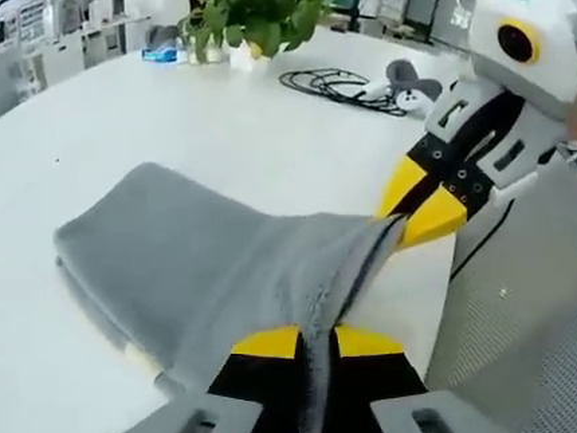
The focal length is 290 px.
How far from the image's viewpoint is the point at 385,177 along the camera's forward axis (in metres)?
0.395

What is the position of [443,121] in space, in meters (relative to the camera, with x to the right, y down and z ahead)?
(0.098, -0.061, 0.155)

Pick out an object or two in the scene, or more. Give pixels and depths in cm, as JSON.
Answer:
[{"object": "grey towel", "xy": [197, 267], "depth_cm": 25.2}]

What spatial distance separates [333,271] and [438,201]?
0.072m

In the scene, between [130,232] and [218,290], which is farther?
[130,232]

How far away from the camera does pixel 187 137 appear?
431 mm

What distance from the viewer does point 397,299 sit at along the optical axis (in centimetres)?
25.6

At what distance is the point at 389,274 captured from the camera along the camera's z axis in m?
0.277

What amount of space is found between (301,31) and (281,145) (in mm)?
333

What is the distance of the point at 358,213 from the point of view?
33.8 cm

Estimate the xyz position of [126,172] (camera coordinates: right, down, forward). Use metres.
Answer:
(-0.237, -0.059, 0.362)

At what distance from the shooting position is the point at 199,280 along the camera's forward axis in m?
0.242

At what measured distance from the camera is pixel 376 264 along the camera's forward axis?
0.140 m

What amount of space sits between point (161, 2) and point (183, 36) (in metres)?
2.502

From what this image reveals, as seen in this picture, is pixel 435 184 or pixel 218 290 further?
pixel 218 290

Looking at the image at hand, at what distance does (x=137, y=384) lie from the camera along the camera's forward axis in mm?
180

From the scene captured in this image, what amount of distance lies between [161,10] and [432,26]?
5.278 m

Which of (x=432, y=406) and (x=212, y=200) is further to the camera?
(x=212, y=200)
